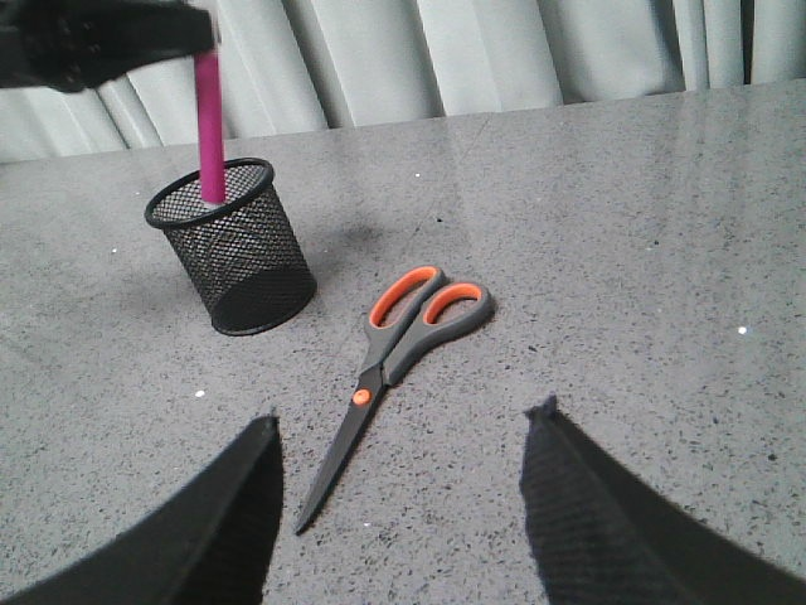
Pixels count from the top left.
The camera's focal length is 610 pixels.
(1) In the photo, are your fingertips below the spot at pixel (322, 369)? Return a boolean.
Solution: true
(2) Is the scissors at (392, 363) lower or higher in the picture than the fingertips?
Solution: higher
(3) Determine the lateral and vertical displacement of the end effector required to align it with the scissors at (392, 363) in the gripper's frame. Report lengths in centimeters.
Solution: 0.7 centimeters left, then 9.8 centimeters down
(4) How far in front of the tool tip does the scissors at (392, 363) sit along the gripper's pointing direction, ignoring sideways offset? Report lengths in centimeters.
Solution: 22.6 centimeters
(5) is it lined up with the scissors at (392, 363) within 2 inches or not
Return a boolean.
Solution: false
